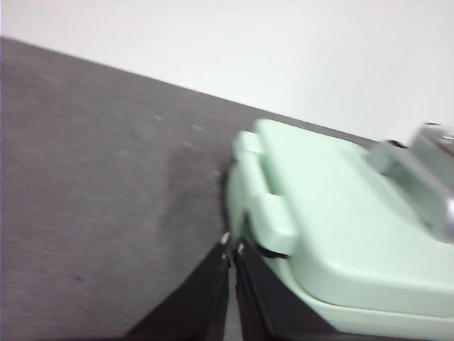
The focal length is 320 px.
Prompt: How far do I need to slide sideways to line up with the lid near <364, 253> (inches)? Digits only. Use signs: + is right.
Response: 3.7

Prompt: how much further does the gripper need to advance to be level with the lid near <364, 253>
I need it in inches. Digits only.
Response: 3.6

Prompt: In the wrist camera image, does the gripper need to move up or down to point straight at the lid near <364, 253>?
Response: down

